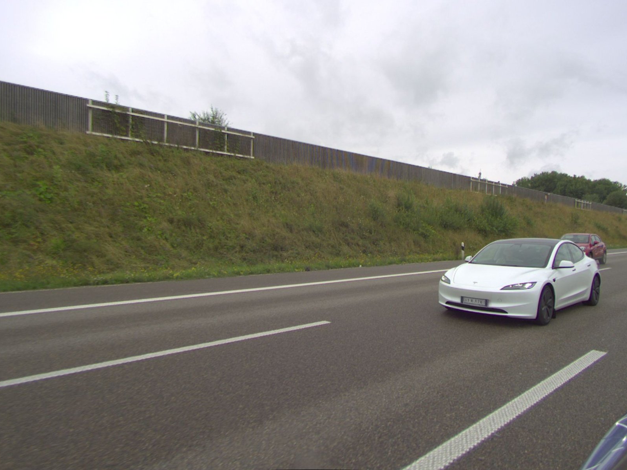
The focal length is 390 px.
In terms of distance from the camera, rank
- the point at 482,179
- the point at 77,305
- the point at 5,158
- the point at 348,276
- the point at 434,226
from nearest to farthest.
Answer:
1. the point at 77,305
2. the point at 348,276
3. the point at 5,158
4. the point at 434,226
5. the point at 482,179

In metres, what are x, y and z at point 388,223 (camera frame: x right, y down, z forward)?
(5.39, -0.77, 27.66)

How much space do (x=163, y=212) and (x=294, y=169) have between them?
12342 millimetres

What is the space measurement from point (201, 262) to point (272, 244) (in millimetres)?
4436

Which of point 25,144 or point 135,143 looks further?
point 135,143

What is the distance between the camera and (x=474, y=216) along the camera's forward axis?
3528 cm

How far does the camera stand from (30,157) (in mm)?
17127

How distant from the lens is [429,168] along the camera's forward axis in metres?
42.6

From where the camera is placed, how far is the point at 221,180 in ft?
73.9

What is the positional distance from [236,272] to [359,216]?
13.8 meters

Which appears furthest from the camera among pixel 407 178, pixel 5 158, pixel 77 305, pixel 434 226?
pixel 407 178

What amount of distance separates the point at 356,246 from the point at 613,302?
48.4 ft

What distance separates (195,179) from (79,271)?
10756 millimetres

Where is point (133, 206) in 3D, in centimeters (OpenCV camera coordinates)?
(-811, -122, 1751)

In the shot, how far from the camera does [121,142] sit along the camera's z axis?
2090 centimetres

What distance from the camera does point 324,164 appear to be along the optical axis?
108 ft

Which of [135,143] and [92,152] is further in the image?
[135,143]

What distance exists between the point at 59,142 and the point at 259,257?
11.2 meters

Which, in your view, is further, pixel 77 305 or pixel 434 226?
pixel 434 226

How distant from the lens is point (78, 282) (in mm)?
11105

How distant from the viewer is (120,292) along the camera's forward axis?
30.4 ft

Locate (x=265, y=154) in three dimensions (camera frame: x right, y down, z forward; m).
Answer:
(-3.55, -5.83, 29.05)

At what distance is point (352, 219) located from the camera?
2574 centimetres
